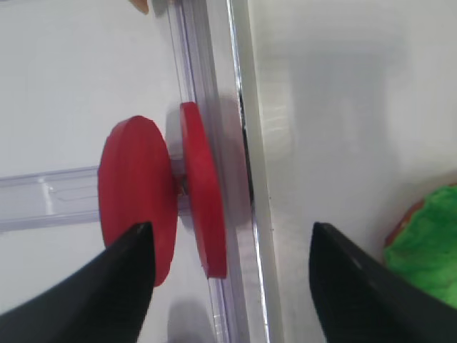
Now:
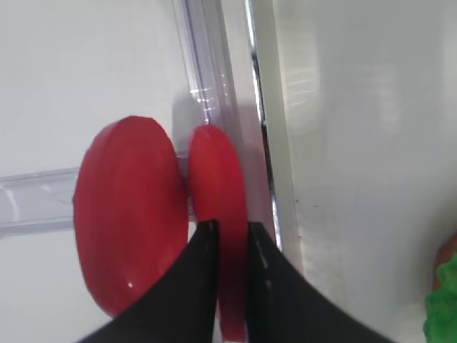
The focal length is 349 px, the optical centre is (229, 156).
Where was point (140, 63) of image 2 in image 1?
[140, 79]
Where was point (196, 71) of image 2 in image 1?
[187, 86]
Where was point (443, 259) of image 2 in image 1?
[389, 243]
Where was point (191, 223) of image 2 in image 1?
[179, 217]
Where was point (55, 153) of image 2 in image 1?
[59, 155]
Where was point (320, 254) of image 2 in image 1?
[289, 245]
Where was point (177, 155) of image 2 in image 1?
[170, 156]
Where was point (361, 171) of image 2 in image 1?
[322, 172]
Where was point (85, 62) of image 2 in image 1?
[93, 77]
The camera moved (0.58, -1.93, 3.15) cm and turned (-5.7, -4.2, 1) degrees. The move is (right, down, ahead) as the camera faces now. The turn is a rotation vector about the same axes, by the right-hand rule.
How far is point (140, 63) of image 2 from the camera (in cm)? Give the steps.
Match in image 1: (140, 79)
Lens distortion: small
With the camera's turn undone = (140, 79) rotated by (5.7, 4.2, -1) degrees = (163, 45)
Shift in x = 163 - 140 = 23 px
Pixels from centre = 163 - 229 = -66 px
Depth = (focal length × move right - pixels from centre × move ahead) / shift = (349 × 0.58 - (-66) × 3.15) / 23 = (202.42 - (-207.9)) / 23 = 410.32 / 23 = 17.8 cm
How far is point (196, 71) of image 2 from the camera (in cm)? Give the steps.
Match in image 1: (187, 86)
Lens distortion: small
With the camera's turn undone = (187, 86) rotated by (5.7, 4.2, -1) degrees = (211, 50)
Shift in y = 50 - 71 = -21 px
Pixels from centre = 50 - 156 = -106 px
Depth = (focal length × move down - pixels from centre × move ahead) / shift = (349 × (-1.93) - (-106) × 3.15) / (-21) = (-673.57 - (-333.9)) / (-21) = -339.67 / (-21) = 16.2 cm
